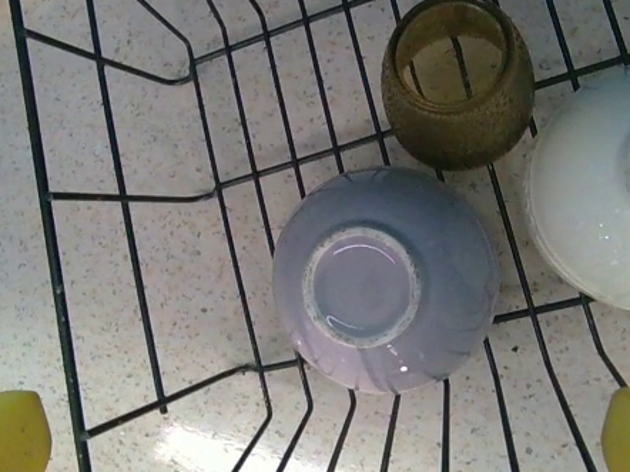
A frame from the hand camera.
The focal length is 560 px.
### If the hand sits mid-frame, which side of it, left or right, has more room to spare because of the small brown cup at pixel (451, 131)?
Left

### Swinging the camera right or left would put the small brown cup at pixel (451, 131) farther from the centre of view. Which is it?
Left

